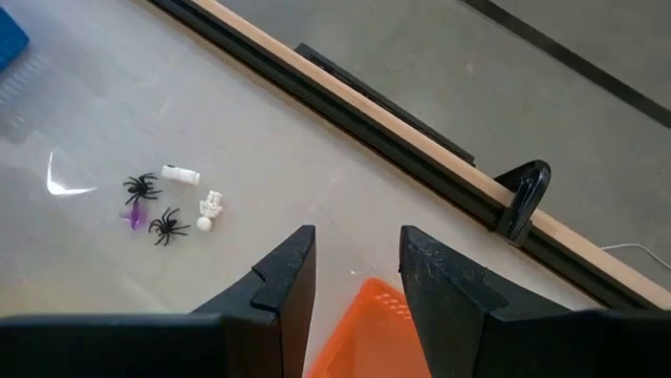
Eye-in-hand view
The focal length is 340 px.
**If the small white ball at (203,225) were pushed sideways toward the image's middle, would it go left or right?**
right

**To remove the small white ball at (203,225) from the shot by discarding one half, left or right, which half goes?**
left

